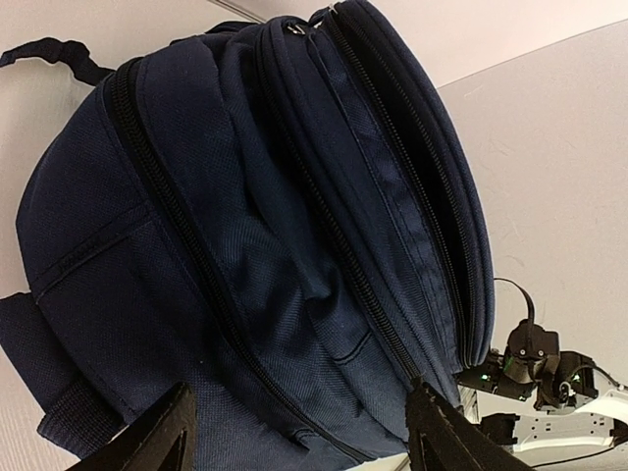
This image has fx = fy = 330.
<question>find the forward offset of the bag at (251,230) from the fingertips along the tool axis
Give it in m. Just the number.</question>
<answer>0.028</answer>
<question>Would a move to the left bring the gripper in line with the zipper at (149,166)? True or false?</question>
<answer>true</answer>
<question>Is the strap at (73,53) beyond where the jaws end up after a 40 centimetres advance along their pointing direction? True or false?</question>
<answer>false</answer>
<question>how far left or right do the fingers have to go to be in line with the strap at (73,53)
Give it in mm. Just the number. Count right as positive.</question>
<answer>-204</answer>
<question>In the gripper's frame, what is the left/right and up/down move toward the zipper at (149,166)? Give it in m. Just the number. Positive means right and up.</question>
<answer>(-0.047, 0.065)</answer>
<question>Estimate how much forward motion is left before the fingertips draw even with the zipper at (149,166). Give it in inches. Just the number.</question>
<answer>1.1</answer>
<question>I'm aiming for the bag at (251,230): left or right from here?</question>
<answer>left</answer>
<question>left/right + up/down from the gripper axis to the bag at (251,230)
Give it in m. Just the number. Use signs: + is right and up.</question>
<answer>(-0.017, 0.044)</answer>
